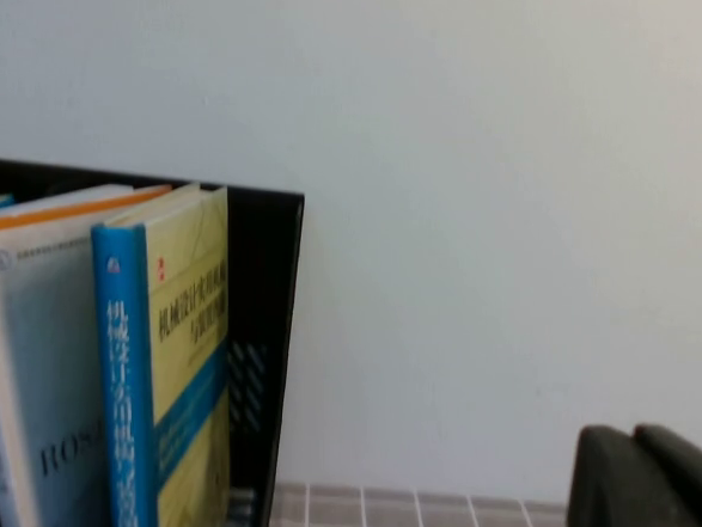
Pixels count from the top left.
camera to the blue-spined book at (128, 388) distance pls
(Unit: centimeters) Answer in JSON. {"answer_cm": 37.0}
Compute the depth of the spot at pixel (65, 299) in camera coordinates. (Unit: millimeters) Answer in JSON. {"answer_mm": 421}
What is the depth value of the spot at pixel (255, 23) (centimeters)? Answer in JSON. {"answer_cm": 54.0}
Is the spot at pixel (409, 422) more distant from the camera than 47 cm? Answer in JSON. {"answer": true}
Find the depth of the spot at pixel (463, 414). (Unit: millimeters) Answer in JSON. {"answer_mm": 620}
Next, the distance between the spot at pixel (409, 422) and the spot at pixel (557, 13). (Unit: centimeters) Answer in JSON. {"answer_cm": 34.4}
